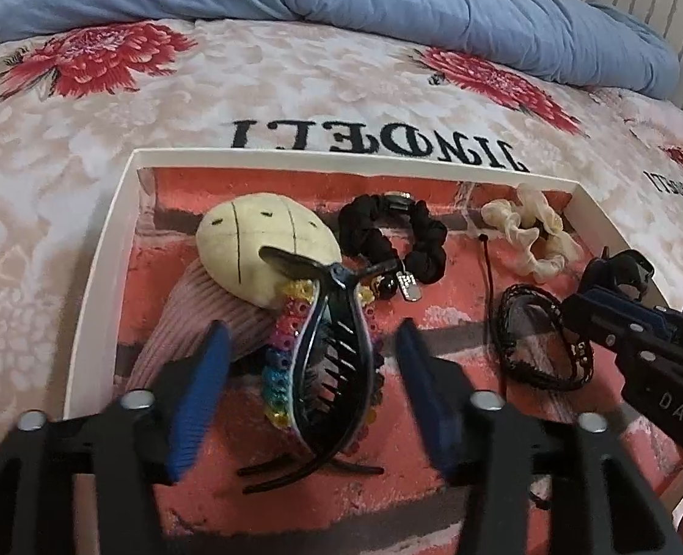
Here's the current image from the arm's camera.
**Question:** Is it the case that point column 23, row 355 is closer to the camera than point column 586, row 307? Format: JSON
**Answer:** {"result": true}

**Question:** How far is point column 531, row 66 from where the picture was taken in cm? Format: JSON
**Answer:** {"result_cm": 59.1}

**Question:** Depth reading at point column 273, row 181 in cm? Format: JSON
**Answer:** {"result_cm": 20.0}

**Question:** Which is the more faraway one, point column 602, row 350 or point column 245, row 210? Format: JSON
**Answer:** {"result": "point column 602, row 350"}

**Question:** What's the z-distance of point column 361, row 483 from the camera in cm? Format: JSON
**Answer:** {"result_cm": 12.6}

